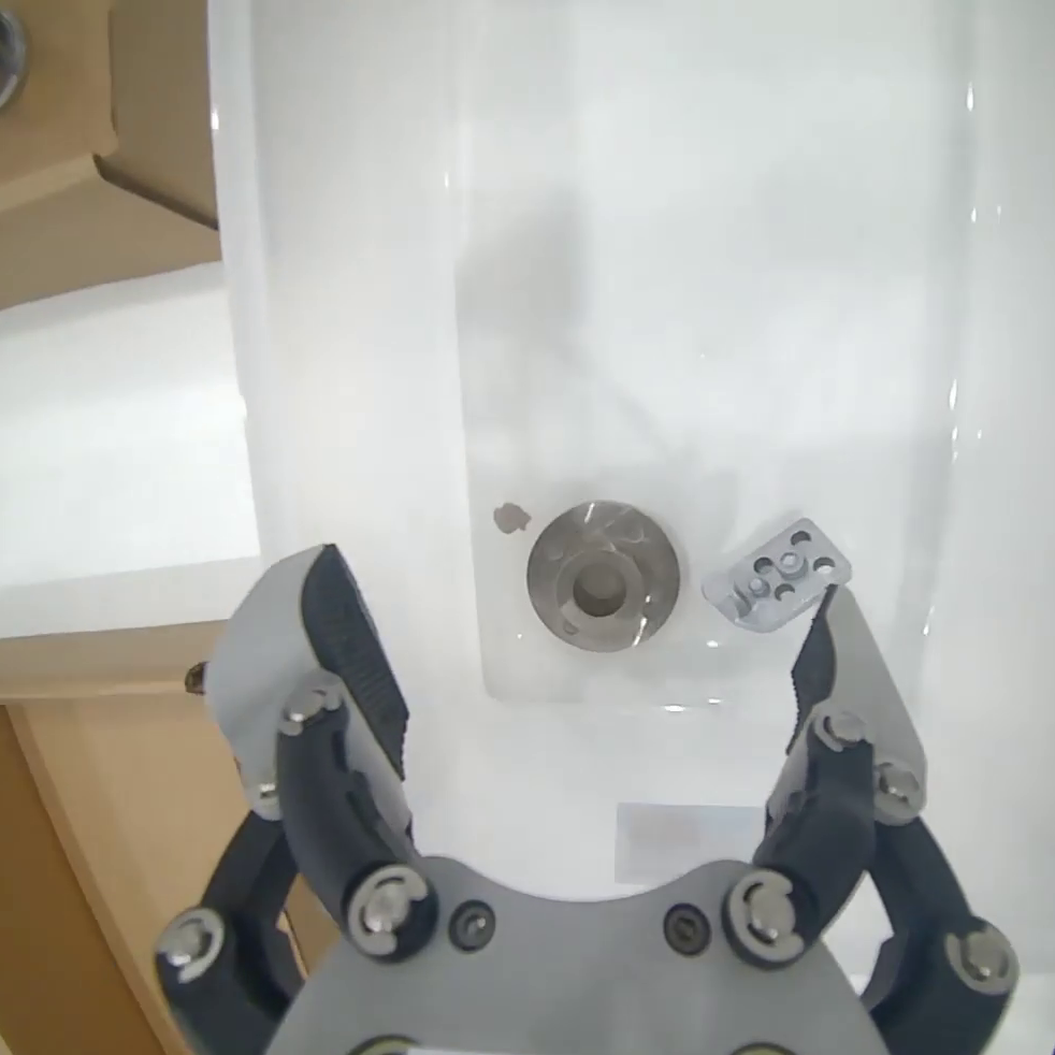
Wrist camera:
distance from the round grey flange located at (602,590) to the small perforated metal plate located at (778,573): 6 centimetres
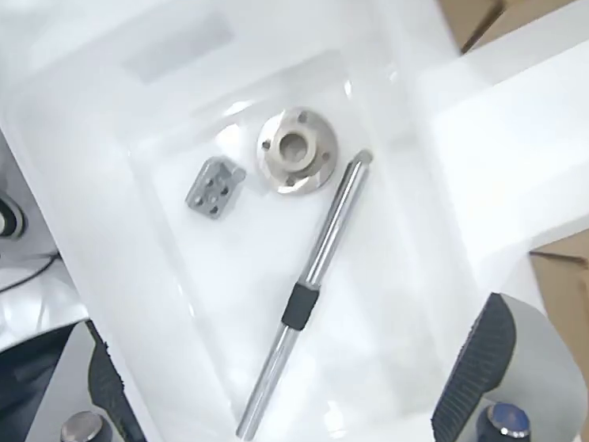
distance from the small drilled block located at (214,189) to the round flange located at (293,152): 6 centimetres
